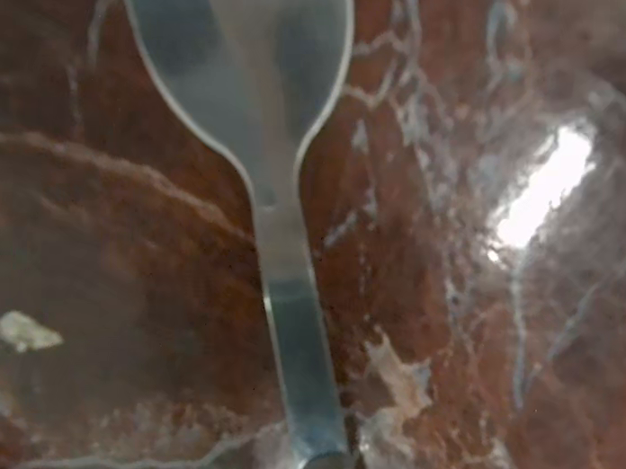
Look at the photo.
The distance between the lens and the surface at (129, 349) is 8.5 centimeters.
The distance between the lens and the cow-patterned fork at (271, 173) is 7.8 centimeters.
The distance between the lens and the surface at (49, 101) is 7.6 centimeters.
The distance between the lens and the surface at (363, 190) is 7.8 centimeters.
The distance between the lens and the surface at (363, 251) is 8.0 centimeters.
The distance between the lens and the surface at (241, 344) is 8.4 centimeters.
